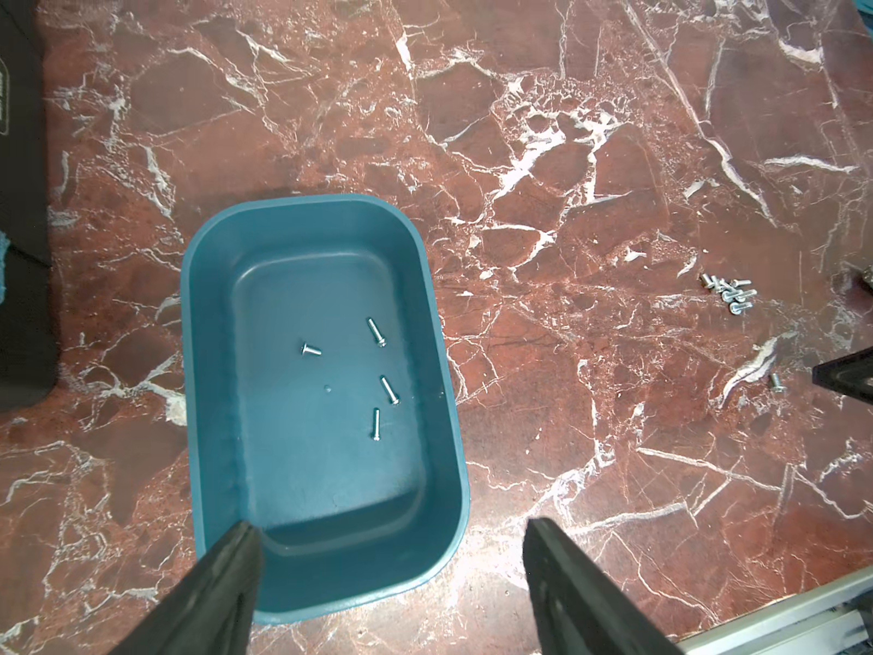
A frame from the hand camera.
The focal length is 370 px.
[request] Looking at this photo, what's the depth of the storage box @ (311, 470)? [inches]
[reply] 11.1
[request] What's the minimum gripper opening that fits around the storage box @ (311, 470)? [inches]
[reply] 6.5
